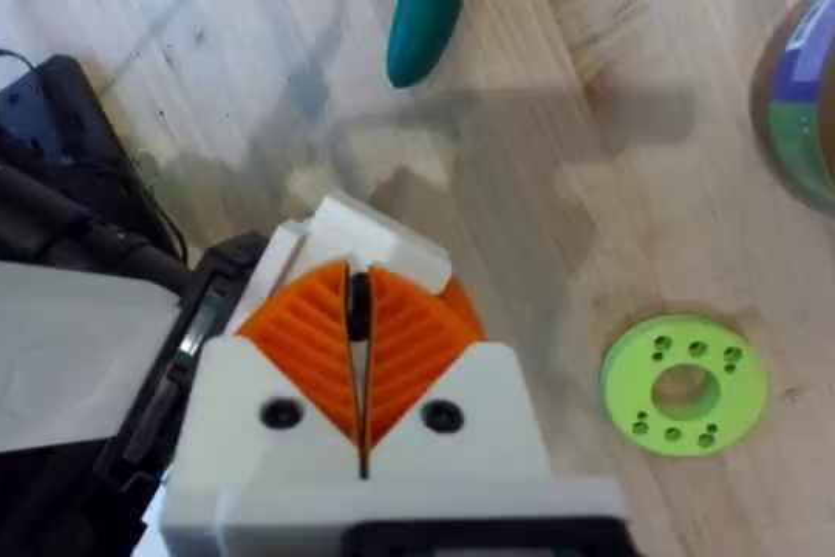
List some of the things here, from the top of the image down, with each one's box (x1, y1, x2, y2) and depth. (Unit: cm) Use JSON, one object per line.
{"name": "teal plastic object", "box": [387, 0, 462, 88], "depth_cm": 31.5}
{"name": "tape roll", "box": [758, 0, 835, 210], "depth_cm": 25.8}
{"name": "lime green plastic ring", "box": [600, 316, 767, 456], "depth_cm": 33.6}

